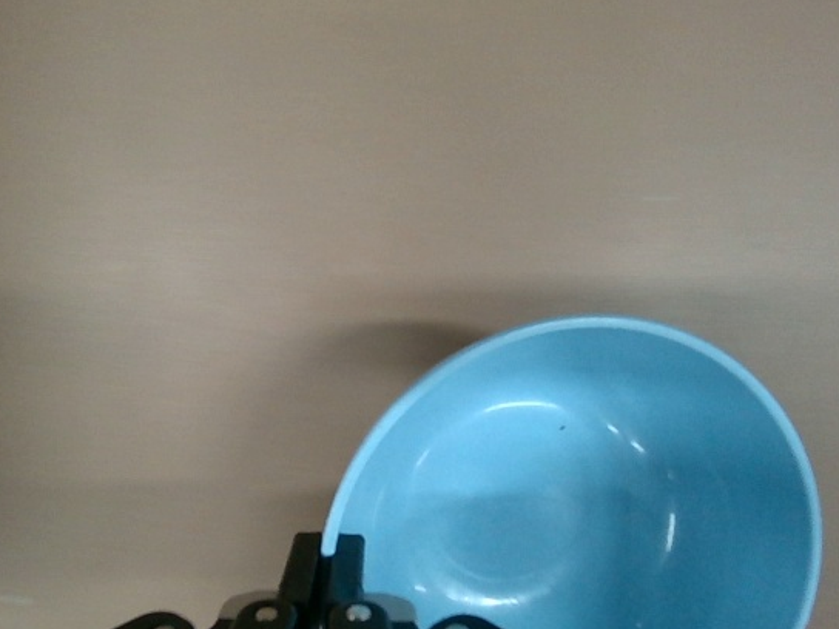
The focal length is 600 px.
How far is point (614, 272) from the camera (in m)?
0.207
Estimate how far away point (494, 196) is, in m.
0.204
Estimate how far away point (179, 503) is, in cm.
21.7
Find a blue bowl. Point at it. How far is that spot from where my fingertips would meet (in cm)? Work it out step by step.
Where the fingertips would meet: at (326, 593), depth ~ 16.4 cm
Blue bowl: at (591, 484), depth ~ 18.4 cm
Ahead = object depth - fingertip depth = 18.4 - 16.4 = 2.0 cm
Right of the fingertips ~ 8.1 cm
Down from the fingertips ~ -2.6 cm
Distance = sqrt(ahead**2 + right**2 + down**2) = sqrt(2.0**2 + 8.1**2 + (-2.6)**2) = 8.7 cm
